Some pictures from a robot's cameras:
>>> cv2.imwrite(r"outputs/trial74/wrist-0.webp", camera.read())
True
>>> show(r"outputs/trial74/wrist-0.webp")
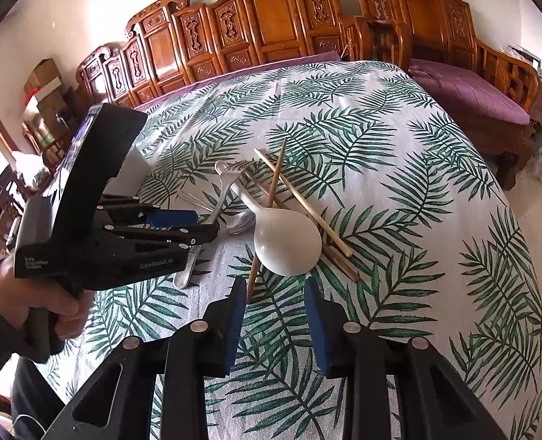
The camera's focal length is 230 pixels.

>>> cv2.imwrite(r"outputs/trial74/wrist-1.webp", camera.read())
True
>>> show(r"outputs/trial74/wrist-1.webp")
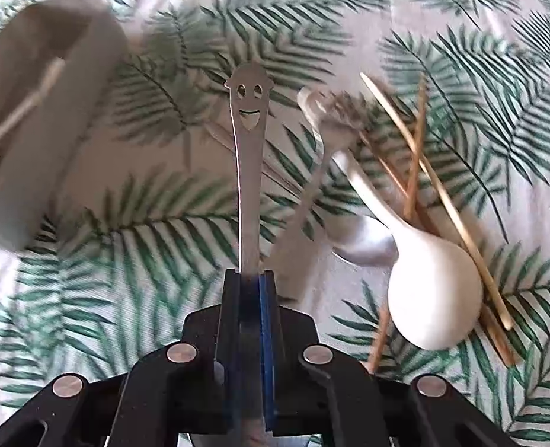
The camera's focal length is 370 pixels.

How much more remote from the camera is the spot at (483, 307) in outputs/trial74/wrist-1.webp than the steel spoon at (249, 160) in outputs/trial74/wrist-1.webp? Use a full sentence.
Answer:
Taking the steel spoon at (249, 160) in outputs/trial74/wrist-1.webp as the reference, the spot at (483, 307) in outputs/trial74/wrist-1.webp is farther away by 38 mm.
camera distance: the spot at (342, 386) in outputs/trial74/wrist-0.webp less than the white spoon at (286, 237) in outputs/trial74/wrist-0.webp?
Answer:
yep
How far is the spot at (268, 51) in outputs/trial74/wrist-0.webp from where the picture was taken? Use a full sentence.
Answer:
The z-distance from the camera to the spot at (268, 51) in outputs/trial74/wrist-0.webp is 962 mm.
